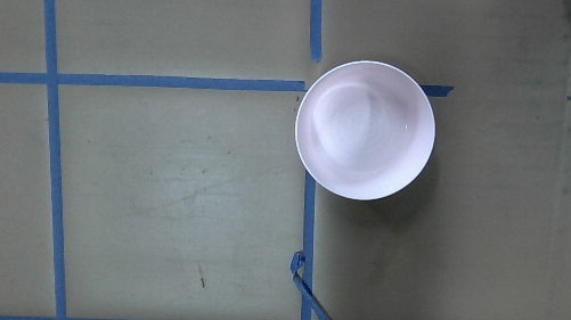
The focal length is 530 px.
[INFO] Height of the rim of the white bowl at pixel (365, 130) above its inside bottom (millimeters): 43mm
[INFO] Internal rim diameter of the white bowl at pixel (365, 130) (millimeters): 111mm
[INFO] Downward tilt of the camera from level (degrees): 79°
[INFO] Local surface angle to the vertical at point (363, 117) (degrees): 88°
